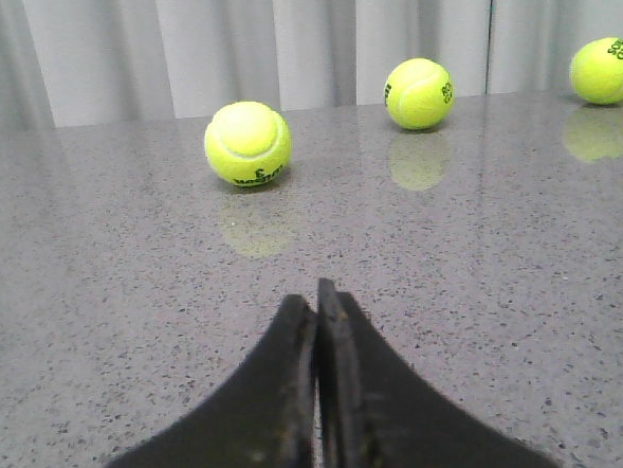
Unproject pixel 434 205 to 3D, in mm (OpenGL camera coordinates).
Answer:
(85, 19, -357)

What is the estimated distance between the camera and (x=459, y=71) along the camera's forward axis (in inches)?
24.39

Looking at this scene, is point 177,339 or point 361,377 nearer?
point 361,377

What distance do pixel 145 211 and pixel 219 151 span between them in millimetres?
72

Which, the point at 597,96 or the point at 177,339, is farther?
the point at 597,96

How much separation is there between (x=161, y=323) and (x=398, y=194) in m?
0.196

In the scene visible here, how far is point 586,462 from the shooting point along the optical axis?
0.173m

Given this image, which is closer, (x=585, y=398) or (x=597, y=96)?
(x=585, y=398)

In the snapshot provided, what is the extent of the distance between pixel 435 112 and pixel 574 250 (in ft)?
0.781

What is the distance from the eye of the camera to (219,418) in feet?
0.230

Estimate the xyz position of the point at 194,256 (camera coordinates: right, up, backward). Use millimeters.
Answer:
(-73, -14, -324)

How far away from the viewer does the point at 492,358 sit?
220 mm

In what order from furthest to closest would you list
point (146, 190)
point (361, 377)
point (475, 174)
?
point (146, 190), point (475, 174), point (361, 377)

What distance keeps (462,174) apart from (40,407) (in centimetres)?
31.8

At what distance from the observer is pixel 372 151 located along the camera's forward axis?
47.0cm

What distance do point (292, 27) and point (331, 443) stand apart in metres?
0.572

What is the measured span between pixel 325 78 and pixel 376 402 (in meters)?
0.593

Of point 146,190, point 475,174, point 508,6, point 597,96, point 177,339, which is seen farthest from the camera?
point 508,6

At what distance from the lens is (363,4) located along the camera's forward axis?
1.918ft

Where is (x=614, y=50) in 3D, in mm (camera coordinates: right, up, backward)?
(296, 179, -501)

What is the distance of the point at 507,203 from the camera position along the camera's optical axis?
0.349 meters

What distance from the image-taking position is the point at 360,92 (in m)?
0.634

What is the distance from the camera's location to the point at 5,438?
0.677 feet
